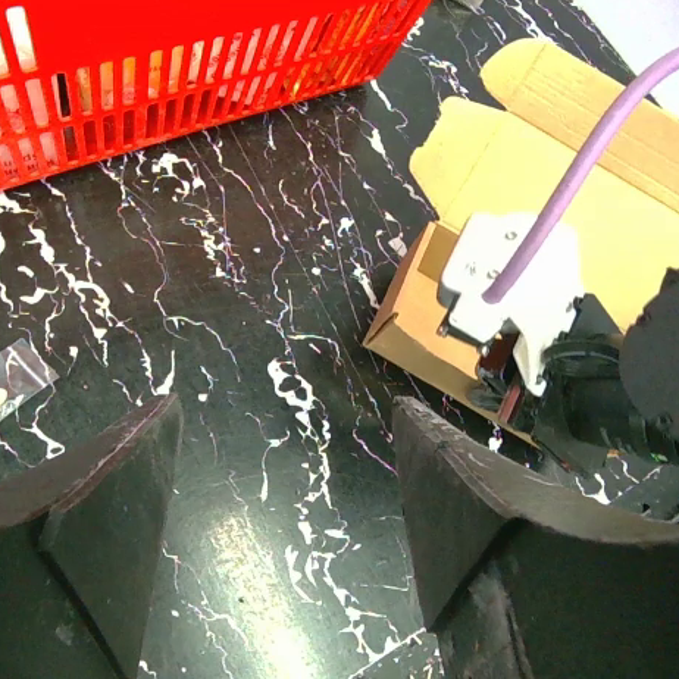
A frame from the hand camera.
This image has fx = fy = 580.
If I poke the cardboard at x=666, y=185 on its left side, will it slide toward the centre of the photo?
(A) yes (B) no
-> B
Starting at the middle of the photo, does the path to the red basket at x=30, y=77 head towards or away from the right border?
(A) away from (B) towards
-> A
